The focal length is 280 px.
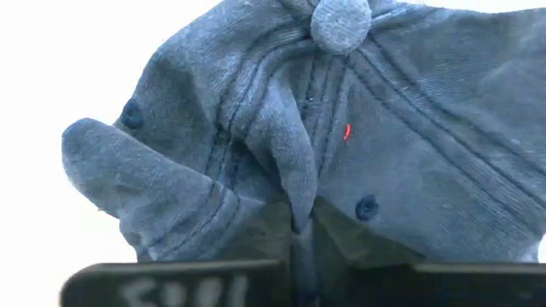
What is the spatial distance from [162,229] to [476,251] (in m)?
0.11

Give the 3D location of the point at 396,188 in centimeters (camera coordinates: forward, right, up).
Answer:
(10.3, 4.5, -1.2)

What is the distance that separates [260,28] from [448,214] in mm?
95

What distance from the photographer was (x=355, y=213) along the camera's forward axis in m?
0.10

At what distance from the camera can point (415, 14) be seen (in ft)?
0.31

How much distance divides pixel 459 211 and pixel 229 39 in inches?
4.03

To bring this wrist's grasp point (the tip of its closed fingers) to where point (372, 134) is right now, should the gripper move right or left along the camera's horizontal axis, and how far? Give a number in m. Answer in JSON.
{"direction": "right", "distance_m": 0.026}

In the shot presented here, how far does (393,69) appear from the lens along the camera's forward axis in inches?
3.89

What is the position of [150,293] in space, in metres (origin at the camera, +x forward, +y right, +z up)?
(0.037, -0.017, -0.018)

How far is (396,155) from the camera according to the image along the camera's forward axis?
4.04 inches

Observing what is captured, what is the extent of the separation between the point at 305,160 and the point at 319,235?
25 millimetres

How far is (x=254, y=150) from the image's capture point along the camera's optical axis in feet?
0.32

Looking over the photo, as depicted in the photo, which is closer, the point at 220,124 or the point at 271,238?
the point at 271,238

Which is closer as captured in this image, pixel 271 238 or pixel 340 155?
pixel 271 238

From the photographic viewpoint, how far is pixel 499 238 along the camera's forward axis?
3.79 inches

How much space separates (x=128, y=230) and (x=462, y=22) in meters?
0.14

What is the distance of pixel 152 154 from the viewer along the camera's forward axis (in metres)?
0.10

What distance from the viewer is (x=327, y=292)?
0.08 meters

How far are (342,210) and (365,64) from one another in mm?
53

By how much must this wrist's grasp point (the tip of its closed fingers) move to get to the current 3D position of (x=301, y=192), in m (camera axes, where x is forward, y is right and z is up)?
(-0.014, -0.001, 0.007)

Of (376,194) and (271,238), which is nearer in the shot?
(271,238)

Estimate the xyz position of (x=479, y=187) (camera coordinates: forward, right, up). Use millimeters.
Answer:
(98, 74, -11)

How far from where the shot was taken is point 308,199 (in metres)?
0.10

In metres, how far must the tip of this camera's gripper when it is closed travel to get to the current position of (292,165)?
0.02
